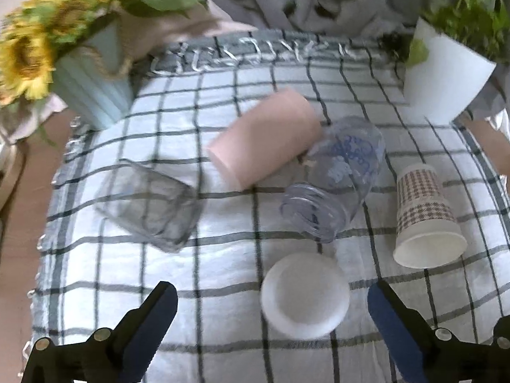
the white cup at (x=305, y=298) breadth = 6.1 cm
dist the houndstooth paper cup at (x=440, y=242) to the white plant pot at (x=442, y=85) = 24.6 cm
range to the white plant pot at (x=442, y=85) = 26.0 cm
